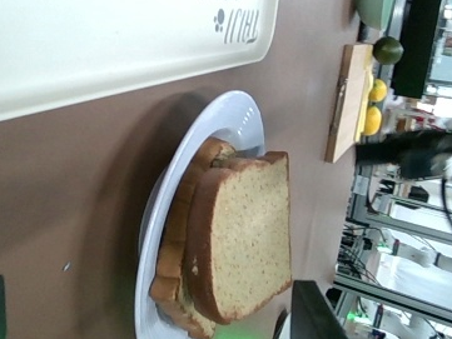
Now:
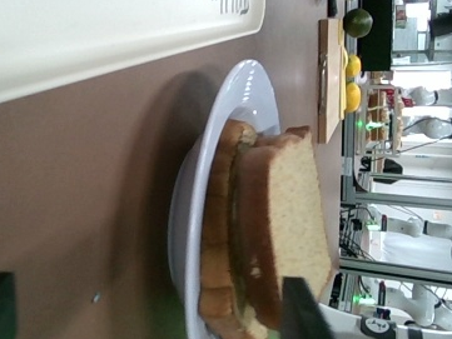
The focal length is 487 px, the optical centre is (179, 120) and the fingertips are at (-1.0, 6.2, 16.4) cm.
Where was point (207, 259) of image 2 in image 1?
[165, 252]
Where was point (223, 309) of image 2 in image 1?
[168, 295]
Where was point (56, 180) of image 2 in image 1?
[46, 175]
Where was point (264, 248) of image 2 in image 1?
[203, 251]
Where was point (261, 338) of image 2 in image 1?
[207, 326]
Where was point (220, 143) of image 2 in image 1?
[196, 158]
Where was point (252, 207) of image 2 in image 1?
[200, 216]
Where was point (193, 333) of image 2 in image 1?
[139, 308]
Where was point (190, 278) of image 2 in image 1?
[143, 264]
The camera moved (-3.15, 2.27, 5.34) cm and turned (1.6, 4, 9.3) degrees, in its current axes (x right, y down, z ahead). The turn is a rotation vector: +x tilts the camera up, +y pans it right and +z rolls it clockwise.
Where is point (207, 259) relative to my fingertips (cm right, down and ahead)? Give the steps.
In image 1: (165, 252)
Lens distortion: small
With the camera's turn undone = (165, 252) rotated by (-1.6, -4, -9.3) degrees = (154, 270)
Shift in x = 154 − 207 = -53 px
Pixels from centre = 154 − 179 = -25 px
Depth = (focal length × move right − pixels from centre × move ahead) / shift = (487 × (-3.15) − (-25) × 5.34) / (-53) = (-1534.05 − (-133.5)) / (-53) = -1400.55 / (-53) = 26.4 cm
Right of the camera = (x − centre x) × depth / focal length = (207 − 179) × 26.4 / 487 = 1.5 cm
Down from the camera = (y − centre y) × depth / focal length = (259 − 120) × 26.4 / 487 = 7.5 cm
Offset = (right, down, depth) − fingertips = (1.5, 7.5, 26.4) − (-1.0, 6.2, 16.4) = (2.5, 1.3, 10.0) cm
Between the fingers? no
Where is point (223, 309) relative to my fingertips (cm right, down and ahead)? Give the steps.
In image 1: (168, 295)
Lens distortion: small
With the camera's turn undone = (168, 295) rotated by (-1.6, -4, -9.3) degrees = (164, 313)
Shift in x = 164 − 223 = -59 px
Pixels from centre = 164 − 179 = -15 px
Depth = (focal length × move right − pixels from centre × move ahead) / shift = (487 × (-3.15) − (-15) × 5.34) / (-59) = (-1534.05 − (-80.1)) / (-59) = -1453.95 / (-59) = 24.6 cm
Right of the camera = (x − centre x) × depth / focal length = (223 − 179) × 24.6 / 487 = 2.2 cm
Down from the camera = (y − centre y) × depth / focal length = (309 − 120) × 24.6 / 487 = 9.5 cm
Offset = (right, down, depth) − fingertips = (2.2, 9.5, 24.6) − (-1.0, 6.2, 16.4) = (3.2, 3.3, 8.2) cm
Between the fingers? no
